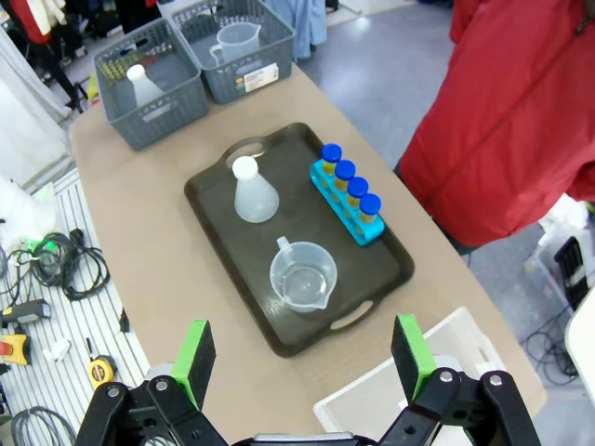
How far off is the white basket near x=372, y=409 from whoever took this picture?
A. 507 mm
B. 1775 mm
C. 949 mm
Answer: A
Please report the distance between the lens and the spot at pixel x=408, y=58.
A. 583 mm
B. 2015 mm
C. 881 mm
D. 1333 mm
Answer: B
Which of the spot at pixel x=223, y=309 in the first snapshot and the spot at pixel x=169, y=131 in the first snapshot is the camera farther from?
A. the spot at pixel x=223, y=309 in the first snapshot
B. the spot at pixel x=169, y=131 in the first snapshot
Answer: B
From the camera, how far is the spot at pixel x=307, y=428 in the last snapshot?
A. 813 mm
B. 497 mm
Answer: B
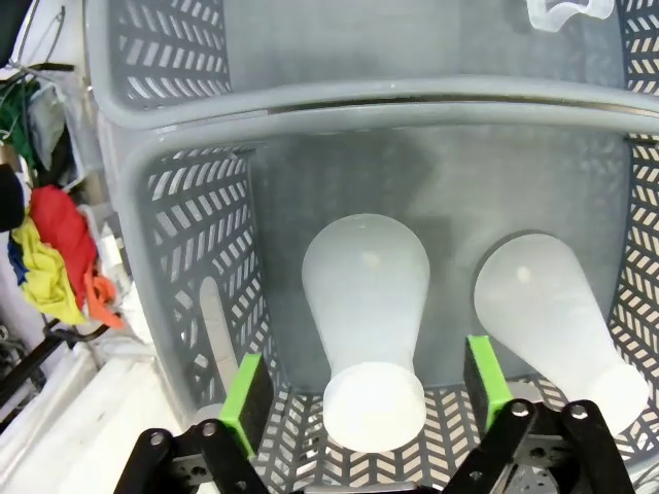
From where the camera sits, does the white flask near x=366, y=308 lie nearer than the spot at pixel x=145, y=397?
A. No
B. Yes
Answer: B
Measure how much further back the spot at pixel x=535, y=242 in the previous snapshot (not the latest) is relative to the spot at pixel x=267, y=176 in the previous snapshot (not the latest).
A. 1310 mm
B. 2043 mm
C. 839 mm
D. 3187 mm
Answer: C
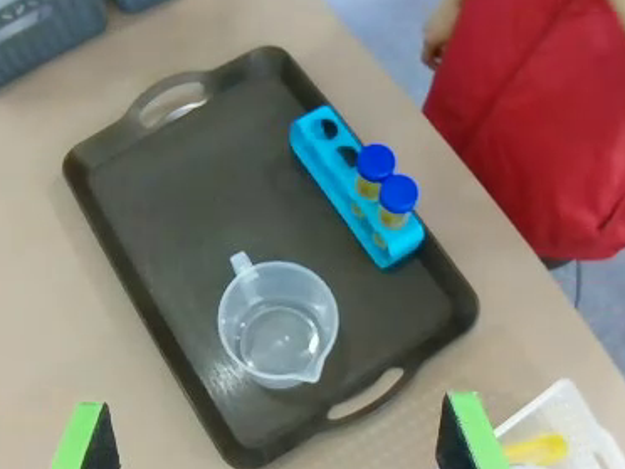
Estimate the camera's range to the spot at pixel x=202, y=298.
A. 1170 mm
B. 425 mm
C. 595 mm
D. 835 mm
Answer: C
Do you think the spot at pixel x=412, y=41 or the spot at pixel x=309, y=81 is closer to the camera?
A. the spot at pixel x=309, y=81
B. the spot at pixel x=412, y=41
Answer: A
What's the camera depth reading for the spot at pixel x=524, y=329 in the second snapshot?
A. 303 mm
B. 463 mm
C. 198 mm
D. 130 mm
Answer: C
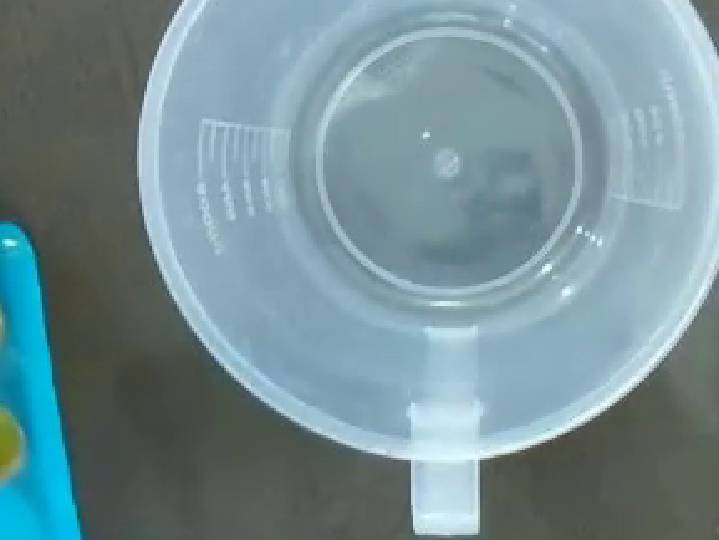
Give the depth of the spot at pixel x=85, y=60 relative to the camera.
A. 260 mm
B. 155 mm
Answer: A
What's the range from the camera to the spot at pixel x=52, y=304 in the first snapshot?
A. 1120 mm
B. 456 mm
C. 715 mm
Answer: C
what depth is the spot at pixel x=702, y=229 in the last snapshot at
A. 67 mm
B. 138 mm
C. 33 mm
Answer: B
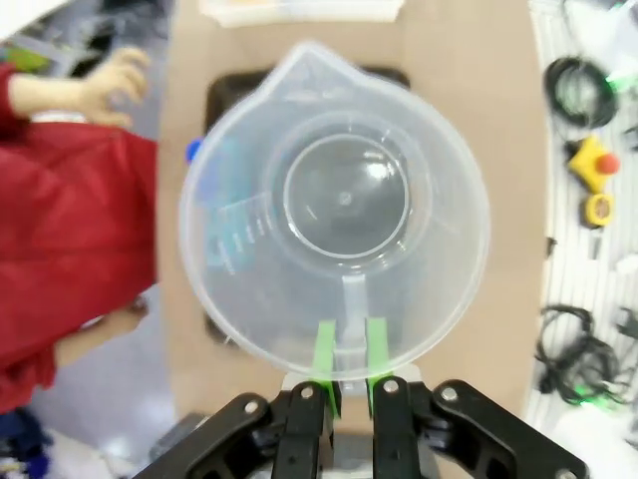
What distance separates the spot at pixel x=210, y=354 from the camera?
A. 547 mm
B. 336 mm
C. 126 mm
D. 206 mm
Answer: A
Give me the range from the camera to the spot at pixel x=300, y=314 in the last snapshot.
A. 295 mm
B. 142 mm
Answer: B
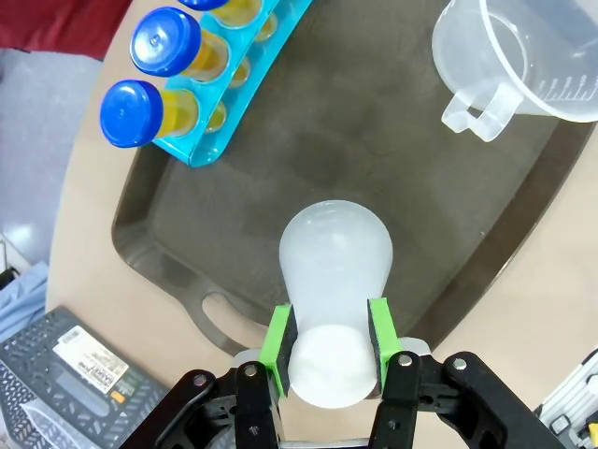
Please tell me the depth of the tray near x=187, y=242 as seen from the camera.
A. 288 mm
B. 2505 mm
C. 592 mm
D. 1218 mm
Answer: A
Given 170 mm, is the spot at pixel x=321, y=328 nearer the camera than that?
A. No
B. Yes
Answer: B
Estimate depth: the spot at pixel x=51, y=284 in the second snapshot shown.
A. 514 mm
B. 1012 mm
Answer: B
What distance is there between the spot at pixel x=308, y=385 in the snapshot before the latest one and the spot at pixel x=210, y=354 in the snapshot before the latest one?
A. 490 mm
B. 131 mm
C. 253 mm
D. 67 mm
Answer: A
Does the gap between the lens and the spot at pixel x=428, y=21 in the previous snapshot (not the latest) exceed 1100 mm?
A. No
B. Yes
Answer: A
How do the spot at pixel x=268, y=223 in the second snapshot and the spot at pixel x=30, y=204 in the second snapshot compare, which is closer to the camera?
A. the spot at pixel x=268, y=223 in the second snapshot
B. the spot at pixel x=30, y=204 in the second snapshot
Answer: A
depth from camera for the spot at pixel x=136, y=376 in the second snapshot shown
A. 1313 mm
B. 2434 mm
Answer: A
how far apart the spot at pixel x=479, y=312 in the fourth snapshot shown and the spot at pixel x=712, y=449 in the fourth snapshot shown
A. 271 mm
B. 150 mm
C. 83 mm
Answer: C
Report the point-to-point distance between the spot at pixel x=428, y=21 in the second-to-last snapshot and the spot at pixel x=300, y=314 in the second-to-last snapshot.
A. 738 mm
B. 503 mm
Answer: B
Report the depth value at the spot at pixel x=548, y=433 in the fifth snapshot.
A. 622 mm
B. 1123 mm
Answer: A
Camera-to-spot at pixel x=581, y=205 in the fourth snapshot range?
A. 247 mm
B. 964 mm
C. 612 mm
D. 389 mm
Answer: A
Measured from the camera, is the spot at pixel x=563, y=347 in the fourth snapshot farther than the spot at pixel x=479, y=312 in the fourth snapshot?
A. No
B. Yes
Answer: A
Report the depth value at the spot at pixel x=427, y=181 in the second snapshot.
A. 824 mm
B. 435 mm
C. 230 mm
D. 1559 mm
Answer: C
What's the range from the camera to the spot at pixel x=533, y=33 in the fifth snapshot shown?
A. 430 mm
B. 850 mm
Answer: A
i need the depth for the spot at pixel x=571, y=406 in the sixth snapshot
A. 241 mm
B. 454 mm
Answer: B
